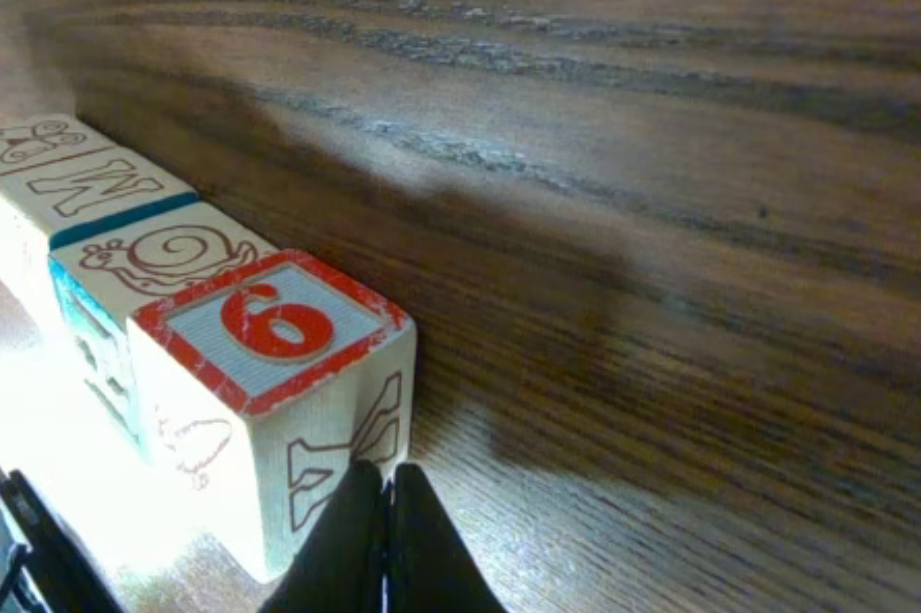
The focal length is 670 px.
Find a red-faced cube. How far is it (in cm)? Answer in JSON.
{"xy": [274, 351], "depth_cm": 8.8}
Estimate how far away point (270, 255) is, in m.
0.110
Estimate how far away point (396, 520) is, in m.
0.075
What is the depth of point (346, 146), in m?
0.095
